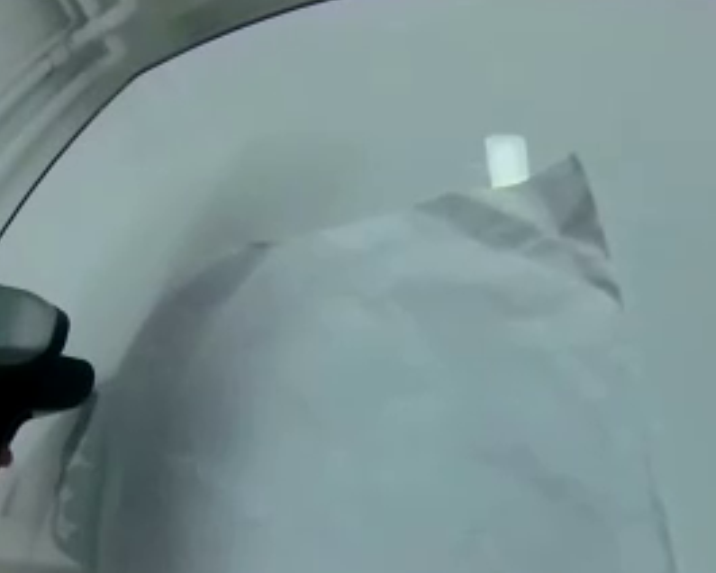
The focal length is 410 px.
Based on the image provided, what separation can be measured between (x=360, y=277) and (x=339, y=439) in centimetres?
7.2

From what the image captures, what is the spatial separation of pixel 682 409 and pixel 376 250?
14.0cm

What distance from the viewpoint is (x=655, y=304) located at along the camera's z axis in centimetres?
12.5

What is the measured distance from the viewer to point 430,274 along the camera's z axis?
0.17 metres

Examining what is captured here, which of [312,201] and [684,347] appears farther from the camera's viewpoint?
[312,201]

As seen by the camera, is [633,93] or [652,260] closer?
[652,260]

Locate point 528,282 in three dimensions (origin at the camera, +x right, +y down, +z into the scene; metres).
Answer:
(0.063, -0.004, 0.150)

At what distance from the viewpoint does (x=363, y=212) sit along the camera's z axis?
0.694 feet

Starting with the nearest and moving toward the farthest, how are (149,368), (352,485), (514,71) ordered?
(352,485)
(149,368)
(514,71)

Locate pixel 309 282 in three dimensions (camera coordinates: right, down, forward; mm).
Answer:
(-22, -2, 194)

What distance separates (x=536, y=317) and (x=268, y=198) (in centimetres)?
17.1

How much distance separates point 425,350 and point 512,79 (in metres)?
0.20

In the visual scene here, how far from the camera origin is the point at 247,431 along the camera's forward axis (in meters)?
0.16

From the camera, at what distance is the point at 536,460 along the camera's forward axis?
4.23 inches

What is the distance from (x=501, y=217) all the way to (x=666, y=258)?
0.07 meters

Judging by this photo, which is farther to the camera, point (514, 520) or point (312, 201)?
point (312, 201)

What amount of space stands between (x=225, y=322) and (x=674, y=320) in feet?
0.63

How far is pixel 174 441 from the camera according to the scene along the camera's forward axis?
0.571 feet

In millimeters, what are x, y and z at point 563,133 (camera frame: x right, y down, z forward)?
(99, -86, 203)

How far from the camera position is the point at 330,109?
0.30m

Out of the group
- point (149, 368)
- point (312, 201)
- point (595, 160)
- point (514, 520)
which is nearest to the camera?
point (514, 520)

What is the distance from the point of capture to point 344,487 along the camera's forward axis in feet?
0.42

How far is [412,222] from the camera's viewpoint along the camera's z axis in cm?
19.3
